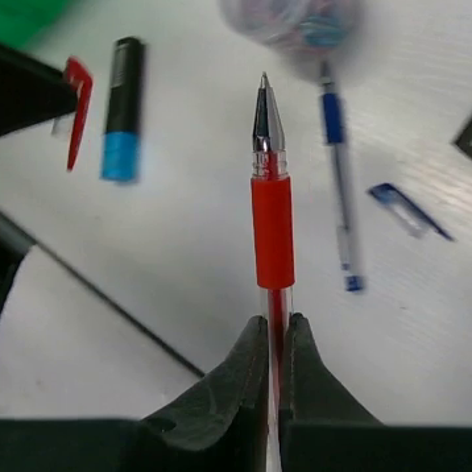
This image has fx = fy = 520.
Not the length, the width: how wide is the blue-ended highlighter?
Answer: ~2.4 centimeters
The blue-ended highlighter length?
Answer: ~10.4 centimeters
Guess how far the blue-ended highlighter is from the lens.
Answer: ~36.5 centimeters
How do the blue pen located at (331, 107) and the red pen located at (269, 181) compare, which is closer to the camera?
Answer: The red pen
